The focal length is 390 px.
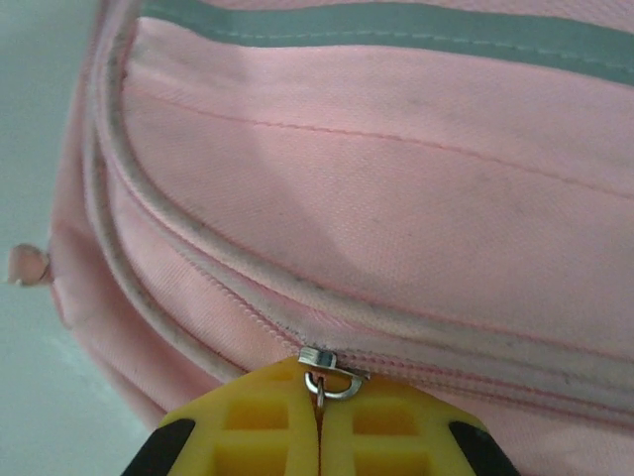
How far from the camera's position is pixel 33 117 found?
0.703ft

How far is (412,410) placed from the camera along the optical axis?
6.8 centimetres

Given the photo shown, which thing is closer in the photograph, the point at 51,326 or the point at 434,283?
the point at 434,283

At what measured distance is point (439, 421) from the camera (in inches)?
2.49

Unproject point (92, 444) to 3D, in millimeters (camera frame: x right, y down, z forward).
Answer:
(-110, 102, 191)

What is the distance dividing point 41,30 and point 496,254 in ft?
0.879

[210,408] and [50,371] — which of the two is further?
[50,371]

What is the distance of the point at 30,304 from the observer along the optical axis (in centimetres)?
20.1

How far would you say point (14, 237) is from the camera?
0.204 metres

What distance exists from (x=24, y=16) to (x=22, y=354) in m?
0.190

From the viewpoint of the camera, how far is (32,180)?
0.686 ft

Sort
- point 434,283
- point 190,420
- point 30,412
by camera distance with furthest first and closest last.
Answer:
point 30,412, point 434,283, point 190,420

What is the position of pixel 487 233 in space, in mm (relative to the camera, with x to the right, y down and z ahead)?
(42, -1, 95)

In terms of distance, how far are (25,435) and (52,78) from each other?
190 mm

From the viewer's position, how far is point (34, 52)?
8.63 inches

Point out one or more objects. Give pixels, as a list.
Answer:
- metal zip slider [319,358]

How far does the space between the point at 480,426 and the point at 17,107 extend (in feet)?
0.875

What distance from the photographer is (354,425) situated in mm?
66
